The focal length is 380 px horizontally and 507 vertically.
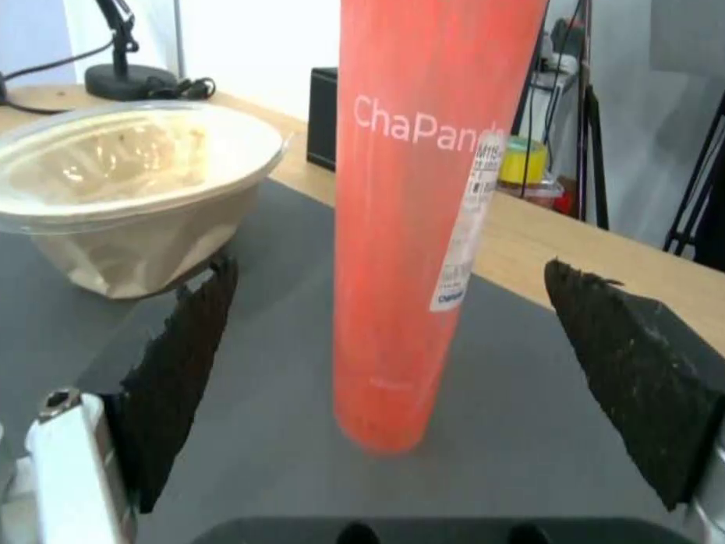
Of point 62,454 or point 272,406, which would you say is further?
point 272,406

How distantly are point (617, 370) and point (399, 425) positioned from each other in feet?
0.360

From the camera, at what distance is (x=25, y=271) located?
0.804ft

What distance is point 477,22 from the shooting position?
0.107m

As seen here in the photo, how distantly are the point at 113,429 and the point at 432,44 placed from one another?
105mm

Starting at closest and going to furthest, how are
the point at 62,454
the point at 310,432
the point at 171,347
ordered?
the point at 62,454, the point at 171,347, the point at 310,432

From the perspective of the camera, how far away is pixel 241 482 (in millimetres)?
171

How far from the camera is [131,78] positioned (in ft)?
2.144

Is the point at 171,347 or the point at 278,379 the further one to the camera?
the point at 278,379

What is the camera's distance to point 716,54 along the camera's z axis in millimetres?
1097

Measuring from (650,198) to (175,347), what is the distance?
2.587 metres

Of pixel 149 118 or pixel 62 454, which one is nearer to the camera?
pixel 62 454

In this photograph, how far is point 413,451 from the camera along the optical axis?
194mm

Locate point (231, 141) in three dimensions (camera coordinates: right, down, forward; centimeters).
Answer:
(-11.5, -8.6, 32.9)

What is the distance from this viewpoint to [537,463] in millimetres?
199

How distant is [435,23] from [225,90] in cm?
74.9

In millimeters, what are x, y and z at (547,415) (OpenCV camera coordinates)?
(110, 64, 223)

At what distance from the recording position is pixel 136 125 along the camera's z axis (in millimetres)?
314

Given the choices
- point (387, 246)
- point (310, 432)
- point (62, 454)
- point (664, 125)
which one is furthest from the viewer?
point (664, 125)

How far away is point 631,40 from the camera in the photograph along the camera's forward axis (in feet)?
6.411

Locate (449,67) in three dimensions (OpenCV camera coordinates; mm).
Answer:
(26, -46, 111)

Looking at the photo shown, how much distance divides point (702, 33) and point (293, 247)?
4.763ft

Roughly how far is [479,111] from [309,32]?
0.582m
